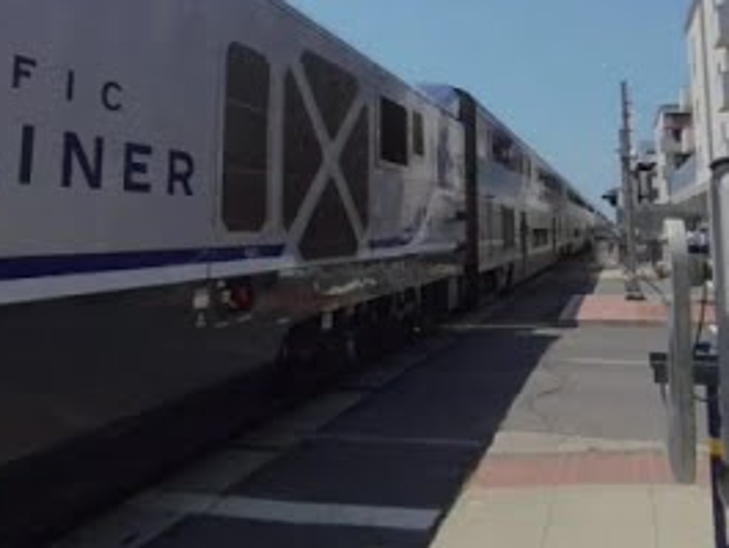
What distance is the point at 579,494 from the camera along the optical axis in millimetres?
5499

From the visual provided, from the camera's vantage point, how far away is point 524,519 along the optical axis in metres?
5.08

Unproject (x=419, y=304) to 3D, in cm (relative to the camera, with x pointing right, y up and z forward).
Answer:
(78, -37, 1186)

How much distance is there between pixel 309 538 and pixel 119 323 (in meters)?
1.60

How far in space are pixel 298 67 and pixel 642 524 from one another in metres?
3.93

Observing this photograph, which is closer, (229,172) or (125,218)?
(125,218)

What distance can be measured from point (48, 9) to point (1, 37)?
0.36 m

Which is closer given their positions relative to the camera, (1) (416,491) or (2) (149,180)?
(2) (149,180)

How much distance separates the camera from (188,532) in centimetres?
500

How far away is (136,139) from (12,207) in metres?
0.97

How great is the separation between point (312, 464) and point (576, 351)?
6311 mm

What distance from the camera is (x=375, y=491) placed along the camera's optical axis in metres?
5.67

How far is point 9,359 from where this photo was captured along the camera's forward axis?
3.62 m

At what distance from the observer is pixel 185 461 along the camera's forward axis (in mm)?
6369

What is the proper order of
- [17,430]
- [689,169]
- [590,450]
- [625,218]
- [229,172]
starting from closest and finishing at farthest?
[17,430] → [229,172] → [590,450] → [625,218] → [689,169]

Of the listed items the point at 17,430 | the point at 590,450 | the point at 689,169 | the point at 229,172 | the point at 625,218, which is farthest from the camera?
the point at 689,169

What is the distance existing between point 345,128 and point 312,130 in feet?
2.72

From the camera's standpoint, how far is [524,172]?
63.7ft

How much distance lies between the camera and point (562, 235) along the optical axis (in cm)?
3061

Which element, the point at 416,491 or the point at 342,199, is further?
the point at 342,199

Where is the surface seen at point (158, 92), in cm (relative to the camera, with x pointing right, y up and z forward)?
(-113, 101, 453)

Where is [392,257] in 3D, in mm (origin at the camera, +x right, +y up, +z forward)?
(309, 210, 9123)

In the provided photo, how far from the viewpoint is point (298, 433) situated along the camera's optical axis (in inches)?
282
